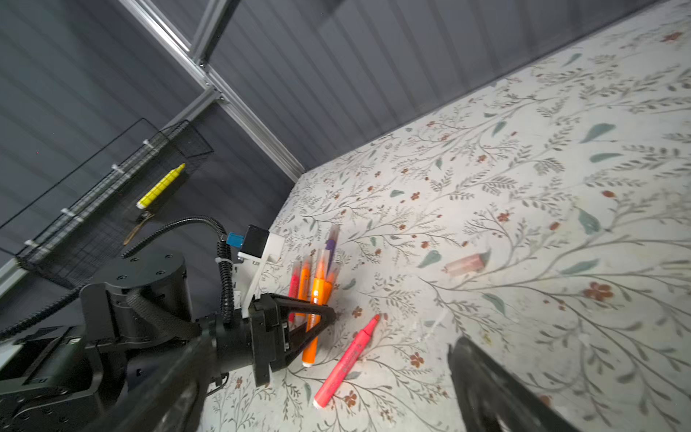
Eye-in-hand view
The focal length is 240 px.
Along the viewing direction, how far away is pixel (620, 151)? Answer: Approx. 26.0 cm.
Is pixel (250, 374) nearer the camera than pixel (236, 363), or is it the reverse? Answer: Pixel (236, 363).
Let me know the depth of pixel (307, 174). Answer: Approx. 85.4 cm.
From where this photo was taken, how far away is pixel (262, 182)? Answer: Approx. 83.1 cm.
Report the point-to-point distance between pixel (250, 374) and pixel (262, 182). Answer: Approx. 56.7 cm.
